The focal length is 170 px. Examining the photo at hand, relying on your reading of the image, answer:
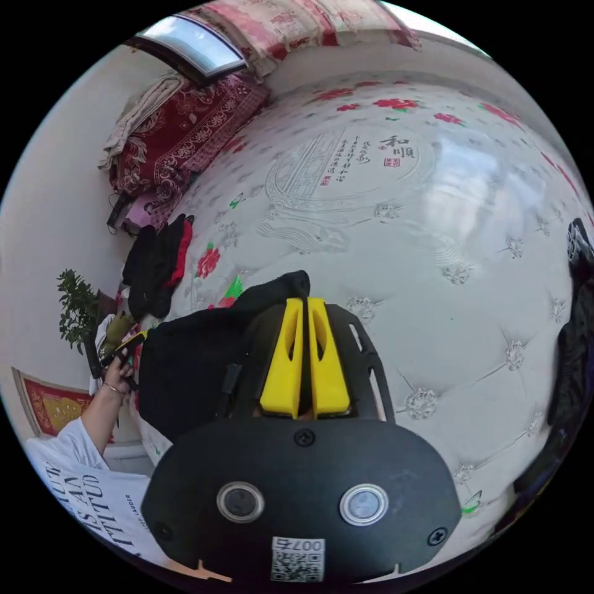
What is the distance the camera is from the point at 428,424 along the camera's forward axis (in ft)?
0.419

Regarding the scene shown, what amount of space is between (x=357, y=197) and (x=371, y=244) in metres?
0.094

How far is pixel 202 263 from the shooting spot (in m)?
0.381

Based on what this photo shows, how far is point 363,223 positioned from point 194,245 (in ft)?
1.475

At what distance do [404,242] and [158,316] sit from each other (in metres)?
0.593

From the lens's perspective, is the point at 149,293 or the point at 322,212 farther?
the point at 149,293

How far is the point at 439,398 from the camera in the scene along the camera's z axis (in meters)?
0.132

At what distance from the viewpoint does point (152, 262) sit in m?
0.410

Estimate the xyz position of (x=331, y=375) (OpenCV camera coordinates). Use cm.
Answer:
(1.4, 2.9, 7.0)

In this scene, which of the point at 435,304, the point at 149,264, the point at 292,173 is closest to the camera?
the point at 435,304

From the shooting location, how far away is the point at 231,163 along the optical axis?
1.758 ft

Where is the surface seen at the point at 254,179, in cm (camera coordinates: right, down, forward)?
(-11.9, -33.9, 39.4)

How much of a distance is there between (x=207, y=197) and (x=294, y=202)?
1.441 feet

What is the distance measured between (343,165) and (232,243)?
0.276 meters

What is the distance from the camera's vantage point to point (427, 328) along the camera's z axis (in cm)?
15.7

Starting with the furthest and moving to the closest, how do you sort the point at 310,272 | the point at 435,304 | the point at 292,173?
the point at 292,173 → the point at 310,272 → the point at 435,304

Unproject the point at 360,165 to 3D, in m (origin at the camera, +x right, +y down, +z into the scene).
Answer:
(0.115, -0.259, 0.252)

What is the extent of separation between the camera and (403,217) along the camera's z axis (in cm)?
19.7

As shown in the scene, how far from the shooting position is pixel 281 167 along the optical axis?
0.356 metres

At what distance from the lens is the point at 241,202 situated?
0.384 m

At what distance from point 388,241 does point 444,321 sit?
118 millimetres

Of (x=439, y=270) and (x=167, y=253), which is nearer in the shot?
(x=439, y=270)

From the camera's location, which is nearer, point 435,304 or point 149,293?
point 435,304
